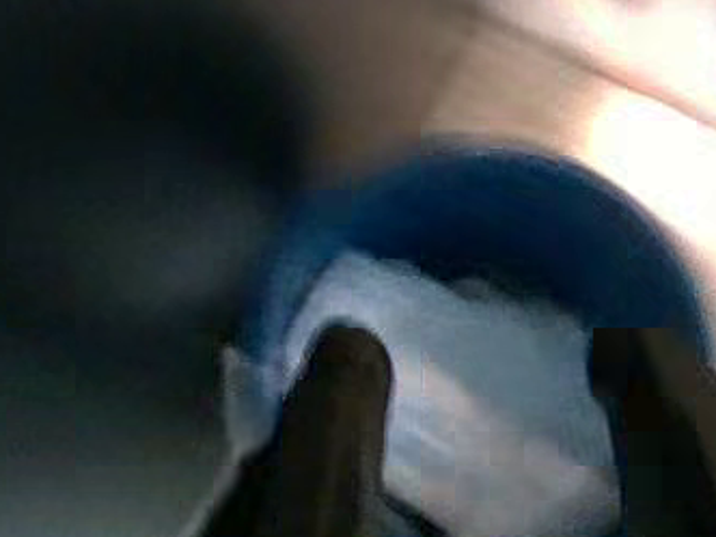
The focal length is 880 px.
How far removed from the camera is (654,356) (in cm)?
8.7

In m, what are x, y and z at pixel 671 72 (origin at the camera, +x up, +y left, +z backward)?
(0.203, -0.324, -0.877)

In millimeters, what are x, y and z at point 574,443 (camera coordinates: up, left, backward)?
(-124, -154, -619)

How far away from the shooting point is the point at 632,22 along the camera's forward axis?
35.28 inches

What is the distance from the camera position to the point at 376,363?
10.3cm

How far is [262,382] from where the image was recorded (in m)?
0.535

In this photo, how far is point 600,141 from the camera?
84.0 cm

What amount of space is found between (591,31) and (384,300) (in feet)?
1.459

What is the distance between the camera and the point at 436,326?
630mm

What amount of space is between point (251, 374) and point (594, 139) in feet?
1.527

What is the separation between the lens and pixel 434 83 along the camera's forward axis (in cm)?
81.7

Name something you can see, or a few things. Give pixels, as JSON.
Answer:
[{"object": "bin", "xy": [486, 214]}]

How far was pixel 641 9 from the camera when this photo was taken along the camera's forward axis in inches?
35.54
